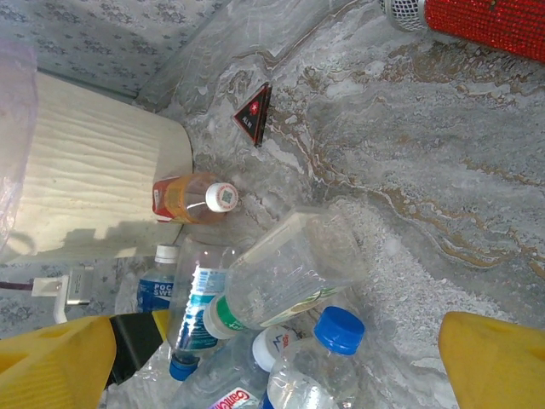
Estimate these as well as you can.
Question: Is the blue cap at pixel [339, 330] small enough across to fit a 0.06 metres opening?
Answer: Yep

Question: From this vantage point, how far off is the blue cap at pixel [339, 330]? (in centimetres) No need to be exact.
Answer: It's about 21 centimetres away.

